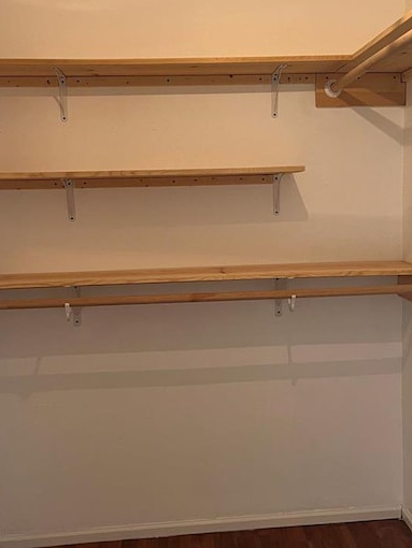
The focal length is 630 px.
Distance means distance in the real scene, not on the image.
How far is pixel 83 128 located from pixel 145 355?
1009 millimetres

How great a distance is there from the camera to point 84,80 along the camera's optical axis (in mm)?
2626

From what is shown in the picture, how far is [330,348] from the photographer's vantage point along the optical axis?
2.84 meters

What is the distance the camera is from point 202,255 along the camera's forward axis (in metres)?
2.75

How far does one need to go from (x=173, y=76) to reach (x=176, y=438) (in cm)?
158

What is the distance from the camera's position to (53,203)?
8.85 feet

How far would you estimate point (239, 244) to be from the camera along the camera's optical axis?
2.75 meters

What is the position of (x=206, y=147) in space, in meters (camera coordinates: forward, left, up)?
(2.69, 0.00, 0.54)

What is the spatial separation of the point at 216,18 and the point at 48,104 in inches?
30.8

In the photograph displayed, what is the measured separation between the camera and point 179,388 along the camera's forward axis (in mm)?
2827

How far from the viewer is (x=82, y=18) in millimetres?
2605

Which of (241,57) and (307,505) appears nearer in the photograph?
(241,57)

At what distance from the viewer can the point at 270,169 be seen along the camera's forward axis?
241cm

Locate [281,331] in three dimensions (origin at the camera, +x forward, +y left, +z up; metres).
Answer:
(2.82, -0.34, -0.26)

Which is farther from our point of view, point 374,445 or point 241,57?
point 374,445

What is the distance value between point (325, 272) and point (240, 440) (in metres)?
0.90

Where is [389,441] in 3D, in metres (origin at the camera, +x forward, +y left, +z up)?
(2.91, -0.86, -0.78)

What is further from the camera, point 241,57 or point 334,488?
point 334,488

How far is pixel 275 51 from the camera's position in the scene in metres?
2.65

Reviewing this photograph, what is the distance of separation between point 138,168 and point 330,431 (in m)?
1.48

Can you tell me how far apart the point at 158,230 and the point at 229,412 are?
0.88m
